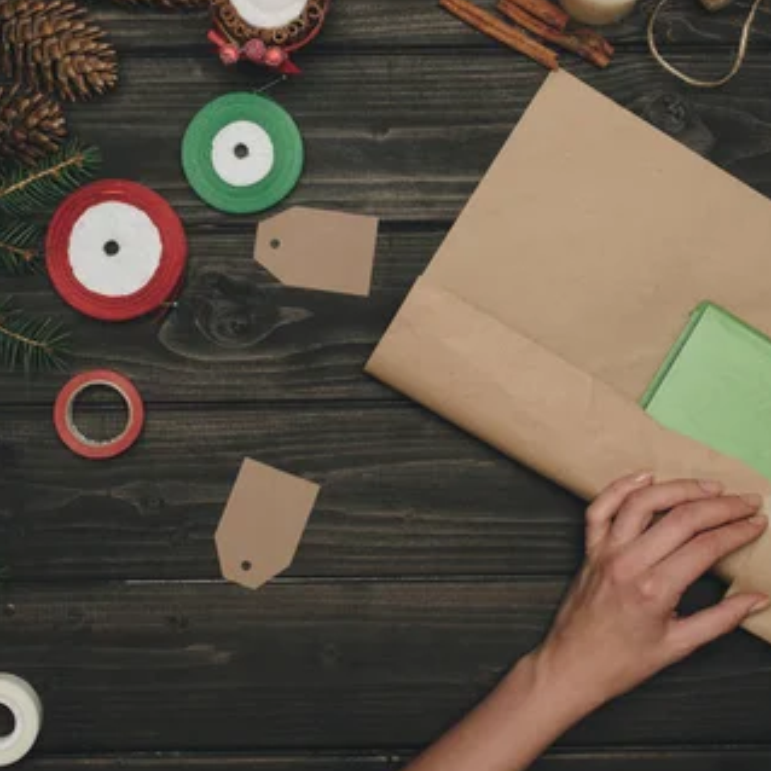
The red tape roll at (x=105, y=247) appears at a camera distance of 31.6 inches.
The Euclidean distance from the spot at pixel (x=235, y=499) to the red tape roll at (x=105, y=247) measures 7.0 inches.
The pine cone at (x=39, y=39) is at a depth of 31.1 inches.
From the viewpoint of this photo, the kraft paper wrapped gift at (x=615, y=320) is 31.3 inches away.
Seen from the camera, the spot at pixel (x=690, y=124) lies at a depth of 32.3 inches.
